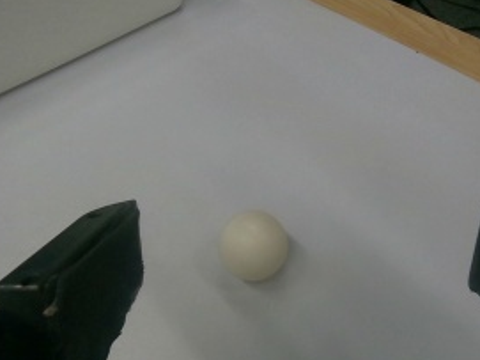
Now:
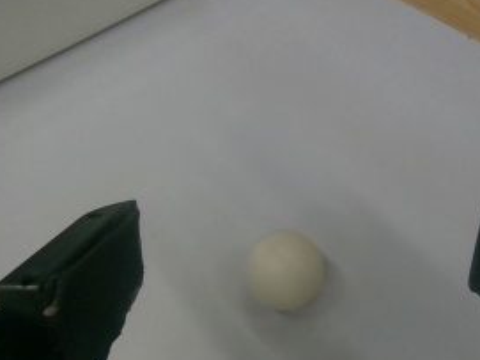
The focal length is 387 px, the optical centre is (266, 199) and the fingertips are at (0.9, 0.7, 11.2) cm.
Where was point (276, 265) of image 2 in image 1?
[245, 238]
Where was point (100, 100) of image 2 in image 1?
[89, 112]
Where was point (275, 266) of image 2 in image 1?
[245, 240]
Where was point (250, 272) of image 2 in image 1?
[224, 247]
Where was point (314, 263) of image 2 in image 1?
[280, 239]
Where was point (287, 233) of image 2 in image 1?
[256, 212]
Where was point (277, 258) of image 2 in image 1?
[246, 232]
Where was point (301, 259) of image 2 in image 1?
[268, 233]
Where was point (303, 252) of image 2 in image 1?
[269, 227]
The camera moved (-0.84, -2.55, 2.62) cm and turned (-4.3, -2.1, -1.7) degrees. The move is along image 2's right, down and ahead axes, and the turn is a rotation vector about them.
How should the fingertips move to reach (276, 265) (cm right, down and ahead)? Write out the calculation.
In image 1: (245, 238)
Lens distortion: small
Without the rotation = (245, 238) rotated by (4.3, 2.1, 1.7) degrees = (259, 208)
Disparity in y = 208 - 265 = -57 px
Pixels from centre = 208 - 199 = 9 px
Depth = (focal length * move down - pixels from centre * move ahead) / disparity = (387 * (-2.55) - 9 * 2.62) / (-57) = (-986.85 - 23.58) / (-57) = -1010.43 / (-57) = 17.7 cm
Right of the camera = (x - centre x) * depth / focal length = (276 - 266) * 17.7 / 387 = 0.5 cm
Down from the camera = (y - centre y) * depth / focal length = (265 - 199) * 17.7 / 387 = 3.0 cm
Offset = (right, down, depth) - fingertips = (0.5, 3.0, 17.7) - (0.9, 0.7, 11.2) = (-0.4, 2.3, 6.5) cm
Between the fingers? no
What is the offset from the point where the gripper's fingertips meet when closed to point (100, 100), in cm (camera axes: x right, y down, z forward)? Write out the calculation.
In image 1: (89, 112)
Lens distortion: small
Without the rotation = (89, 112) rotated by (4.3, 2.1, 1.7) degrees = (106, 77)
Disparity in y = 77 - 100 = -23 px
Pixels from centre = 77 - 199 = -122 px
Depth = (focal length * move down - pixels from centre * move ahead) / disparity = (387 * (-2.55) - (-122) * 2.62) / (-23) = (-986.85 - (-319.64)) / (-23) = -667.21 / (-23) = 29.0 cm
Right of the camera ≈ -12.6 cm
Down from the camera ≈ -7.5 cm
Offset = (right, down, depth) - fingertips = (-12.6, -7.5, 29.0) - (0.9, 0.7, 11.2) = (-13.5, -8.2, 17.8) cm
Between the fingers? no
